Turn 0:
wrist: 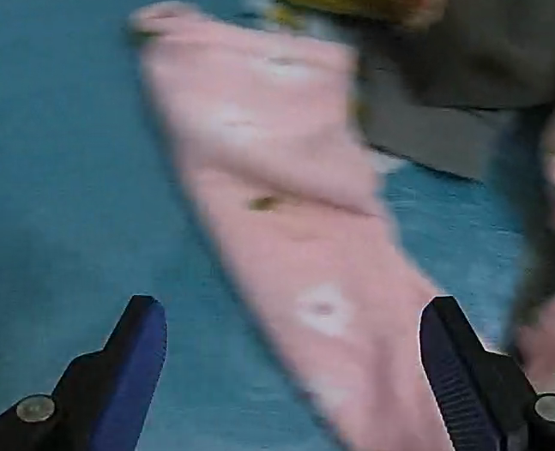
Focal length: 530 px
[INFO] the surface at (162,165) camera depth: 14.1in
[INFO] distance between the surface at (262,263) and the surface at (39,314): 6.2in
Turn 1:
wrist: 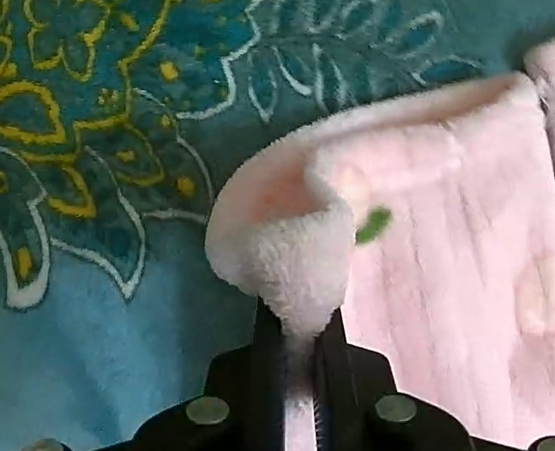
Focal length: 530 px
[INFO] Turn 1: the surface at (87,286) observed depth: 7.3in
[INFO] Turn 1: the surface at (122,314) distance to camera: 7.4in
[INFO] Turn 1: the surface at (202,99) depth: 7.2in
